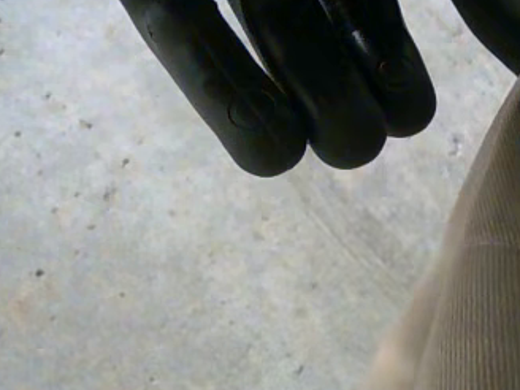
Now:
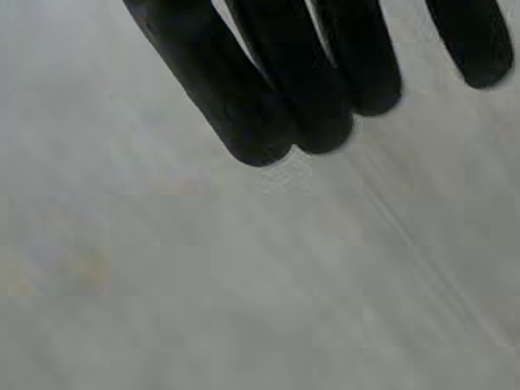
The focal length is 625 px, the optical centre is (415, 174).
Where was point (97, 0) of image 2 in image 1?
[250, 271]
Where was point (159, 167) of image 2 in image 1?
out of view
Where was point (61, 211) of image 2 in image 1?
out of view
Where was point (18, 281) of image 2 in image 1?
out of view
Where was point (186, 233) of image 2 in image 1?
out of view
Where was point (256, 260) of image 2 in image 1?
out of view
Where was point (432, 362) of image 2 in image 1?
out of view
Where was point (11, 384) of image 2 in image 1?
out of view
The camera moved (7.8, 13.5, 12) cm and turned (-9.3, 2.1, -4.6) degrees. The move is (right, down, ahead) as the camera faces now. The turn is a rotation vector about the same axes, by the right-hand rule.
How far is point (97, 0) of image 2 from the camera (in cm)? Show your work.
Match in image 1: (250, 271)
Lens distortion: small
With the camera's turn undone = (250, 271) rotated by (9.3, -2.1, 4.6) degrees = (224, 155)
Parallax in y = 155 - 0 = 155 px
Pixels from centre = 155 - 174 = -19 px
Depth = (focal length * move down - pixels from centre * move ahead) / parallax = (625 * 13.5 - (-19) * 12) / 155 = (8437.5 - (-228)) / 155 = 8665.5 / 155 = 55.9 cm
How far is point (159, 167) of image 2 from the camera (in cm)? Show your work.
Match in image 1: out of view, so can't triangulate
Depth ~ 55.0 cm
